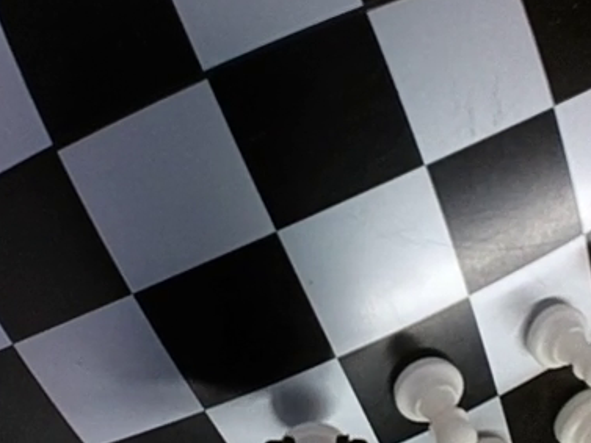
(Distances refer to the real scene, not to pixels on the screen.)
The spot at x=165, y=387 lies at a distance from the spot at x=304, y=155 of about 2.3in.
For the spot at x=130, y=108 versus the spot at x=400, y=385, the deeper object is the spot at x=400, y=385.
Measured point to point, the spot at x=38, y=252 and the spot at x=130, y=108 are 1.4in apart.
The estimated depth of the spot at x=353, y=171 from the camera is 3.9in.
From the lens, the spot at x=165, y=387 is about 4.3in away.
